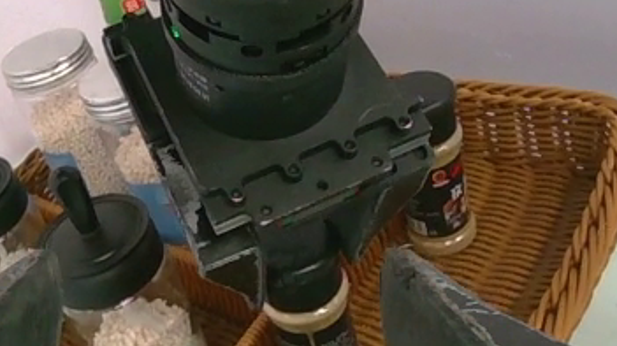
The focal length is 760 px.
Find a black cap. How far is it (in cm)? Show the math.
Position in the image: (102, 239)
Opposite edges: (71, 167), (124, 300)
Size in the image = √((124 - 71)² + (300 - 167)²) = 143 px
Actual size ≈ 6.9 cm
Distance = focal length · actual size / size in the image = 760 · 6.9 / 143 = 36.7 cm
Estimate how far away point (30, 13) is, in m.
0.71
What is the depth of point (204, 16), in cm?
19.5
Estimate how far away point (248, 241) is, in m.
0.26
